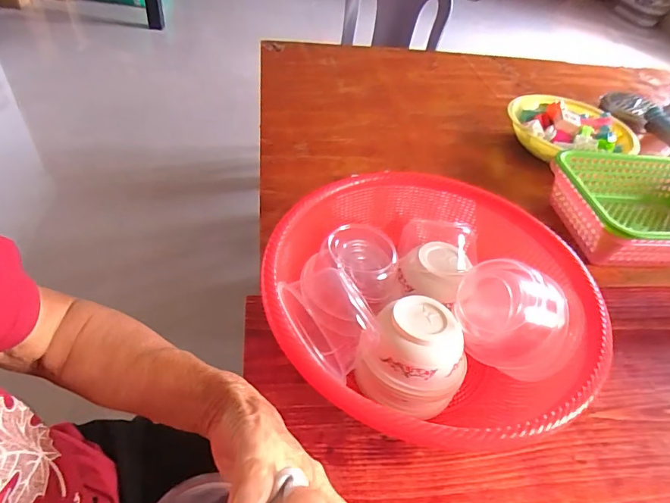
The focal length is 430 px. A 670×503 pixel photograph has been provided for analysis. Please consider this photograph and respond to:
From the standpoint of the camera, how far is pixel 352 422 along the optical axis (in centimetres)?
45.4

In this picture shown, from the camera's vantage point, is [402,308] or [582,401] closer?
[582,401]

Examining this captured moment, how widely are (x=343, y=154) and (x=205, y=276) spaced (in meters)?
0.647

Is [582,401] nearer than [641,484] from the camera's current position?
Yes

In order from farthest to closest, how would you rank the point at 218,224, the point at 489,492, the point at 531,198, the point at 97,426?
the point at 218,224
the point at 531,198
the point at 97,426
the point at 489,492

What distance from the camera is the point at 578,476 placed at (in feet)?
1.427

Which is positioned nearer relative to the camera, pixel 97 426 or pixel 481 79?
pixel 97 426

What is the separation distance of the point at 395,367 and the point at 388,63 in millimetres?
976

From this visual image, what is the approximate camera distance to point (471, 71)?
1218 millimetres

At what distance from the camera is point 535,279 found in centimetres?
47.3

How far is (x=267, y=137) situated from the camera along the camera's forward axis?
837mm

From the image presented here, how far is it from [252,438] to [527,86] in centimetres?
123.2

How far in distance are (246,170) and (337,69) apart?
62.2 cm

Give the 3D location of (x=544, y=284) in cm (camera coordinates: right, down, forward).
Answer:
(23.0, 3.6, 47.5)

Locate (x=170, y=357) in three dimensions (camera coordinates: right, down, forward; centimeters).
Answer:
(-12.5, 8.1, 32.9)

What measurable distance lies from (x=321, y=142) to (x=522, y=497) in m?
0.654

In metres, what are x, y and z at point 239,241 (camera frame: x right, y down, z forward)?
(-0.291, -0.031, 1.324)

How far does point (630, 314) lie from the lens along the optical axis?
60.4 centimetres

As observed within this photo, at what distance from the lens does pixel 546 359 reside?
0.433 m

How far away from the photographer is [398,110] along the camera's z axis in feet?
3.166

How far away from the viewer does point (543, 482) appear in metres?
0.428

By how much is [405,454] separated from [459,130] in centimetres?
73.1

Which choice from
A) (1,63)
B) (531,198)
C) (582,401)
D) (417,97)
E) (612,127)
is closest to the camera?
(582,401)
